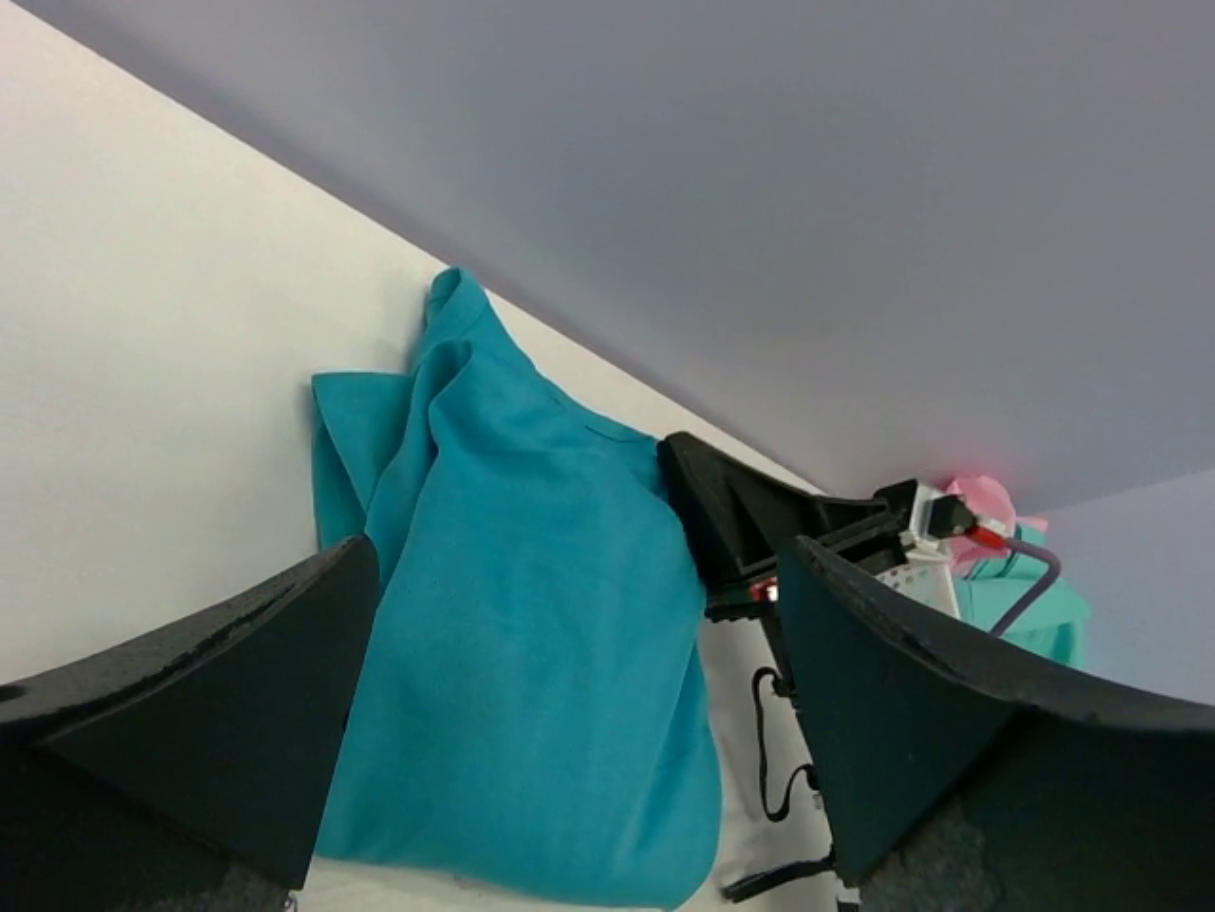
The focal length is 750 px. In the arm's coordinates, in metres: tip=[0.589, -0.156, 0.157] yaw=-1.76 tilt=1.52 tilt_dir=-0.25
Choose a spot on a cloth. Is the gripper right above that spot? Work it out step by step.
Cloth: pixel (528, 751)
Where the gripper would land: (238, 680)
Error right in the image ≈ 0.077 m
Error up in the image ≈ -0.012 m
Image right, in the arm's axes = (cos(yaw), sin(yaw)) = (cos(-1.76), sin(-1.76)) = (-0.188, -0.982)
Image up, in the arm's axes = (-sin(yaw), cos(yaw)) = (0.982, -0.188)
Move = error right × image right + error up × image up = 0.077 × (-0.188, -0.982) + (-0.012) × (0.982, -0.188) = (-0.026, -0.073) m
Target = tip + move = (0.589, -0.156) + (-0.026, -0.073) = (0.563, -0.229) m
Distance to move = √((-0.026)² + (-0.073)²) = 0.077 m
Lined up (within 0.02 m)? 0.077 ≥ 0.02, so no
